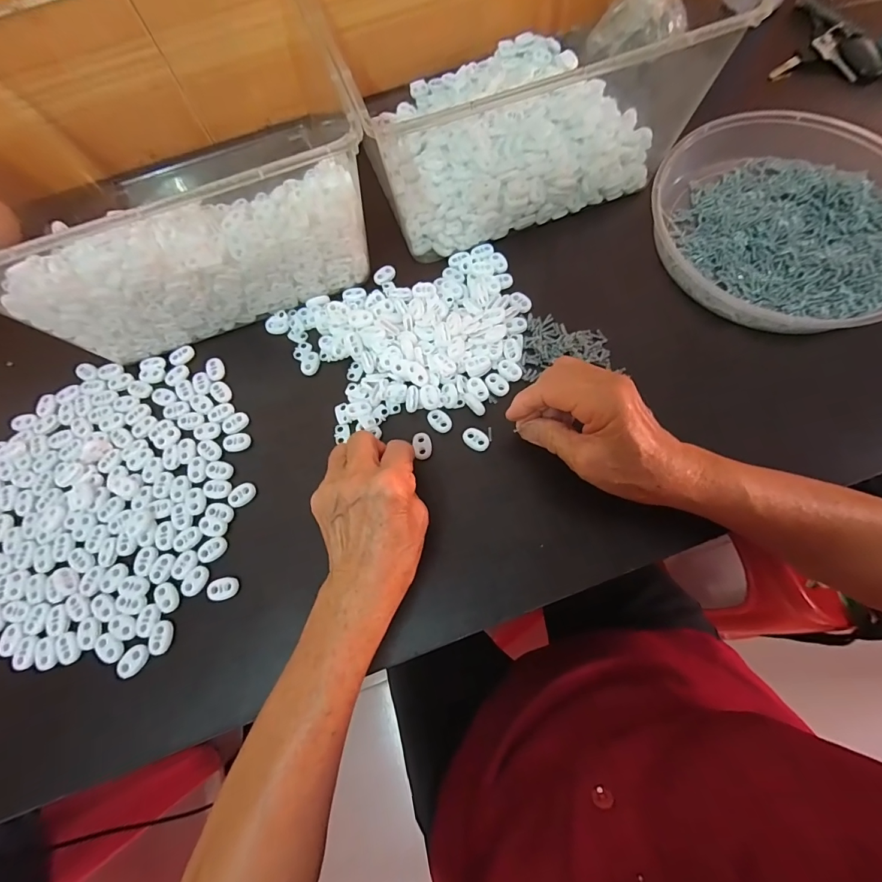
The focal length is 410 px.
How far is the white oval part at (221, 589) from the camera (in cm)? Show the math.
Endpoints: (206, 588), (239, 588)
Real span: about 2.5 cm
Span in pixels = 239 - 206 = 33 px
Depth = focal length * real span / span in pixels = 410 * 2.5 / 33 = 31.1 cm
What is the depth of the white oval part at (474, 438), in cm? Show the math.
Endpoints: (462, 439), (491, 439)
Real span: about 2.4 cm
Span in pixels = 491 - 462 = 29 px
Depth = focal length * real span / span in pixels = 410 * 2.4 / 29 = 33.9 cm
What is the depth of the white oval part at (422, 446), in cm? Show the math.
Endpoints: (422, 432), (422, 460)
Real span: about 2.3 cm
Span in pixels = 460 - 432 = 28 px
Depth = focal length * real span / span in pixels = 410 * 2.3 / 28 = 33.7 cm
